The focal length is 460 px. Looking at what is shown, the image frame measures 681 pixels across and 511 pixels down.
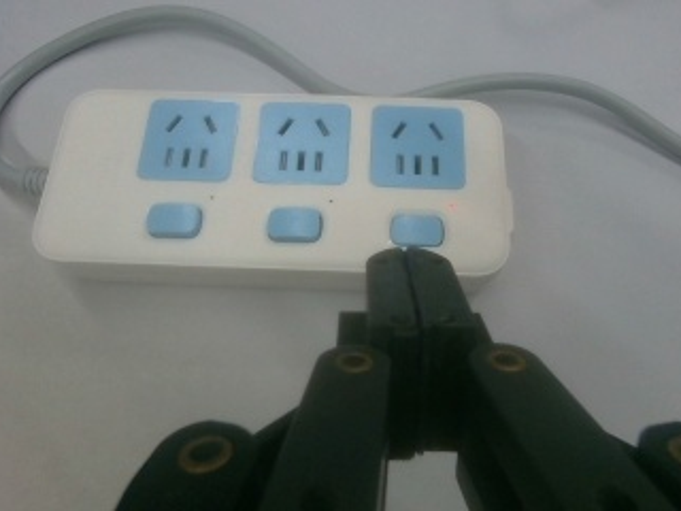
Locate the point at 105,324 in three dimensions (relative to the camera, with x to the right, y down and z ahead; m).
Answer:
(-0.091, 0.027, 0.184)

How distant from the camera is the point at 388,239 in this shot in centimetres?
16.0

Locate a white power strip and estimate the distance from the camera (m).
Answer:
(275, 192), 0.167 m

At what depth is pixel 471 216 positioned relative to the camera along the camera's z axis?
16.2cm

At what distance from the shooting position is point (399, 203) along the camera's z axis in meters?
0.164

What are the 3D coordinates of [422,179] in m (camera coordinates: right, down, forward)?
(0.030, -0.027, 0.167)

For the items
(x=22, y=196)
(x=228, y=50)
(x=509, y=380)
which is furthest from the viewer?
(x=228, y=50)

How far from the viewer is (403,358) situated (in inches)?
3.16

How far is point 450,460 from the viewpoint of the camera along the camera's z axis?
0.536 feet

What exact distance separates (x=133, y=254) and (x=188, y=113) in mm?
58

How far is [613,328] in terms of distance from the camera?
0.176 metres

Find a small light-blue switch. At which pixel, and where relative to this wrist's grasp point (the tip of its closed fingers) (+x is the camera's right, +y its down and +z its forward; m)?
(416, 228), offset (0.012, -0.016, 0.049)

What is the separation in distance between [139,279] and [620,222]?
7.77 inches

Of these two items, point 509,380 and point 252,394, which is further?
point 252,394

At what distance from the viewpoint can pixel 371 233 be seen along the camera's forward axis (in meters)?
0.161

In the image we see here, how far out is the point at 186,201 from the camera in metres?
0.167

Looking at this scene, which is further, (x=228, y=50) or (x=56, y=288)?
(x=228, y=50)

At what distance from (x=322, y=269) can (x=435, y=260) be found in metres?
0.052

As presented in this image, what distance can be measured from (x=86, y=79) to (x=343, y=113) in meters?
0.132
